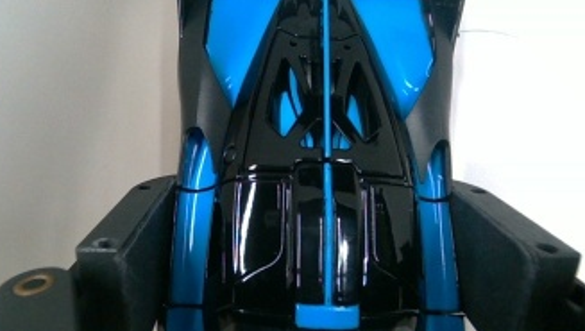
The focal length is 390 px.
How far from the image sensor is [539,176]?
0.466ft

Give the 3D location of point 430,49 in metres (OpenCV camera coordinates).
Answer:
(0.027, -0.023, 0.079)

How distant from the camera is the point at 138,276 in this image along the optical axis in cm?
6.2

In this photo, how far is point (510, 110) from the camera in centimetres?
14.3

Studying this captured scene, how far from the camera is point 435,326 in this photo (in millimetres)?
70

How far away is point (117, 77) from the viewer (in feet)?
0.514

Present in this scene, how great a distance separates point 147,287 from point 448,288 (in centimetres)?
5.4

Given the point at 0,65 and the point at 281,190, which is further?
the point at 0,65

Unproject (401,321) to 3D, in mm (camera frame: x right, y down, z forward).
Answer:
(19, 28, 70)

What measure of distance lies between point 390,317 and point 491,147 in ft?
0.320

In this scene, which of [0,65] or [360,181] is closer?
[360,181]

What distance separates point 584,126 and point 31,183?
0.707 feet

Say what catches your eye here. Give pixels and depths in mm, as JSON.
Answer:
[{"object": "glossy blue-and-black toy car", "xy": [317, 152], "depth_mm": 71}]

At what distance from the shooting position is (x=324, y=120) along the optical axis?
0.240 feet

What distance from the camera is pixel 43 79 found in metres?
0.160

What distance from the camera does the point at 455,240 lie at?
3.05 inches

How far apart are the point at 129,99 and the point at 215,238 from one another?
0.356 ft
